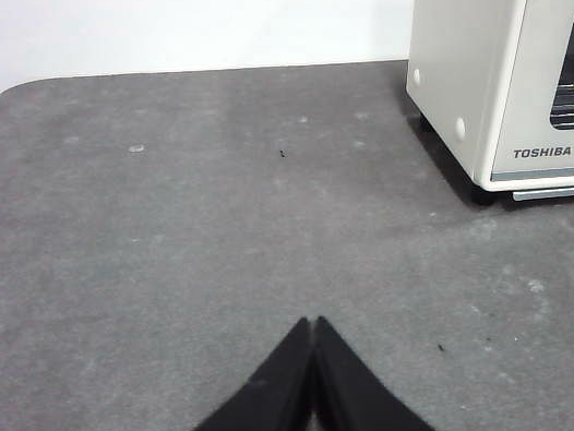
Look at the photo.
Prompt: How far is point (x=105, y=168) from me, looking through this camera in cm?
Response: 47.0 cm

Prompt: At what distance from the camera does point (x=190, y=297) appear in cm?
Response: 31.6 cm

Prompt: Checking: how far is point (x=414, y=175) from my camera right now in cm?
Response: 43.1 cm

